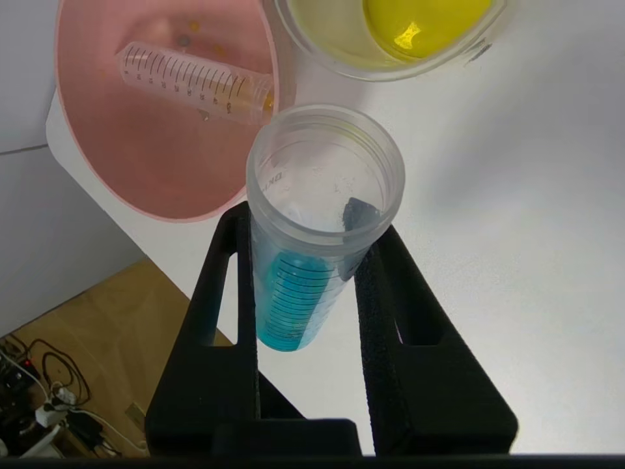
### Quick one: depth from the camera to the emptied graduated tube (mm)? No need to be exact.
231 millimeters

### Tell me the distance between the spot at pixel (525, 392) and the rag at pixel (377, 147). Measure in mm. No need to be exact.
I can't spot any rag.

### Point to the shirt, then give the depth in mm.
I can't tell, because I don't see any shirt.

